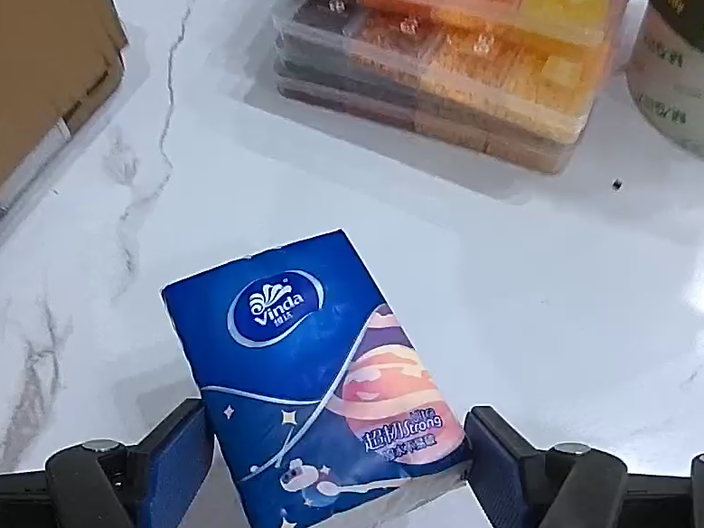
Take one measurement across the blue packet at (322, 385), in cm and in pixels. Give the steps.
Actual span ≈ 4.4 cm
Opposite edges: (213, 427), (414, 350)
Span in pixels = sqrt((414 - 213)^2 + (427 - 350)^2) = 215 px
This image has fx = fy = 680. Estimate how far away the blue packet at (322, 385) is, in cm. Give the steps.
Depth = focal length * actual span / span in pixels = 680 * 4.4 / 215 = 13.9 cm
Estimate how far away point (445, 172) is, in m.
0.26
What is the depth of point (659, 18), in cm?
23.6
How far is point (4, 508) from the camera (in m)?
0.08
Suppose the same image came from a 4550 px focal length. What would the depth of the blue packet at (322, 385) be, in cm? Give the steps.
Depth = focal length * actual span / span in pixels = 4550 * 4.4 / 215 = 93.1 cm
